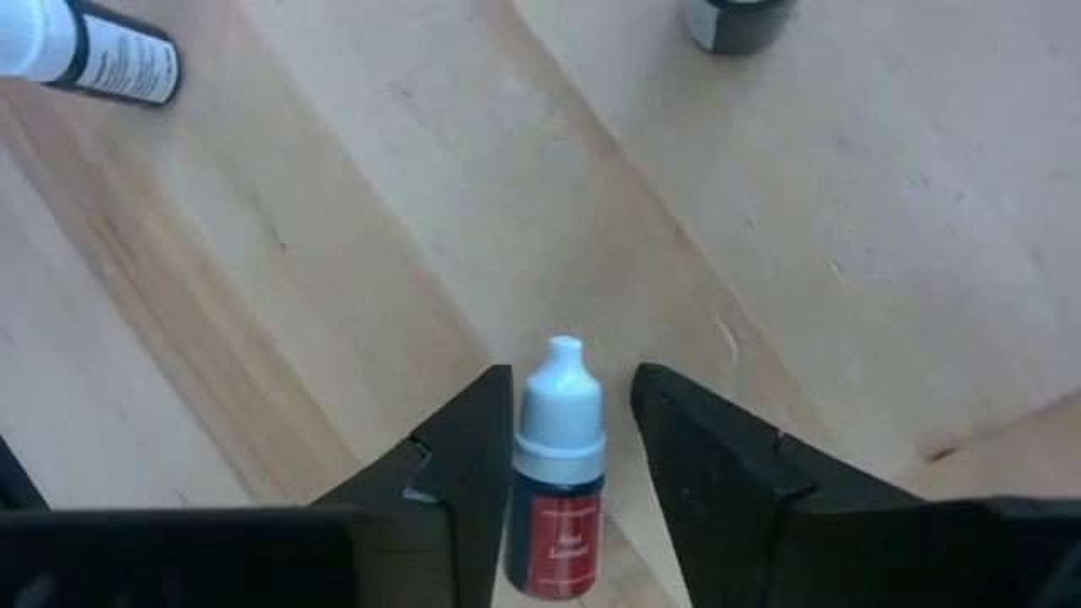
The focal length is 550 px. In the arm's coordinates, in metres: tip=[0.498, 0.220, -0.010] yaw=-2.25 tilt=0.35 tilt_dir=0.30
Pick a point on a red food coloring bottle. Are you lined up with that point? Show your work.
Red food coloring bottle: pixel (554, 505)
Spot straight below the gripper: (590, 396)
Offset right in the picture ≈ 0.000 m
Offset up in the picture ≈ -0.011 m
Picture right, in the arm's axes = (cos(yaw), sin(yaw)) = (cos(-2.25), sin(-2.25)) = (-0.628, -0.778)
Picture up, in the arm's axes = (-sin(yaw), cos(yaw)) = (0.778, -0.628)
Move = offset right * picture right + offset up * picture up = 0.000 * (-0.628, -0.778) + (-0.011) * (0.778, -0.628) = (-0.009, 0.007) m
New position = tip + move = (0.498, 0.220) + (-0.009, 0.007) = (0.489, 0.227) m
Length of the move = sqrt((-0.009)^2 + 0.007^2) = 0.011 m
Lined up (within 0.02 m)? 0.011 < 0.02, so yes
